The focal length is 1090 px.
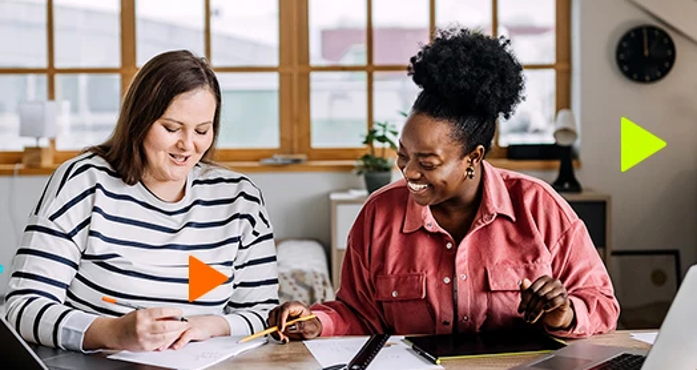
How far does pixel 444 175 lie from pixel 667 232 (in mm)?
3410

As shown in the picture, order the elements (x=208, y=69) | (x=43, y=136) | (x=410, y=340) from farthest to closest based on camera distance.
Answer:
(x=43, y=136) → (x=208, y=69) → (x=410, y=340)

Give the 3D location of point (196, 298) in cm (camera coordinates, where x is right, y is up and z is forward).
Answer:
(-32, -24, 227)

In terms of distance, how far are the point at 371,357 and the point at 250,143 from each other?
3.54 metres

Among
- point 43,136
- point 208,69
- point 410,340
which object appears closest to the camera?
point 410,340

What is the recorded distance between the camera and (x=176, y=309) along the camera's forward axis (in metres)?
2.21

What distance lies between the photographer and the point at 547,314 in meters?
2.02

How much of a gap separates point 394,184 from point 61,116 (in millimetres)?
3196

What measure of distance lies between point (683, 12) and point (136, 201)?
11.8 feet

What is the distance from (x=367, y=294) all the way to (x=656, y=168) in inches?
130

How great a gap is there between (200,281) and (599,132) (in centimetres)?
336

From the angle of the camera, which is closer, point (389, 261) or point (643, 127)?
point (389, 261)

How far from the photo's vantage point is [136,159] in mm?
2292

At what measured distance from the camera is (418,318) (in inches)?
90.2

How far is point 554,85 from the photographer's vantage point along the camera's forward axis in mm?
5426

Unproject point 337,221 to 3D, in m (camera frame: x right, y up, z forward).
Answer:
(-0.05, -0.16, 4.91)

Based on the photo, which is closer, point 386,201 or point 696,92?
point 386,201

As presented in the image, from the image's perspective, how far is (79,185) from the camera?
2.23 meters

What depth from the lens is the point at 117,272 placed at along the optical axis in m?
2.26

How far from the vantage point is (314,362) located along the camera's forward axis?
1.85m

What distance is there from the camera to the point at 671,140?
527cm

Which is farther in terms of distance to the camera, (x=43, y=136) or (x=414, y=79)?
(x=43, y=136)

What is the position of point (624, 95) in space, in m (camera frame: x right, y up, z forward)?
(1.30, 0.42, 5.24)
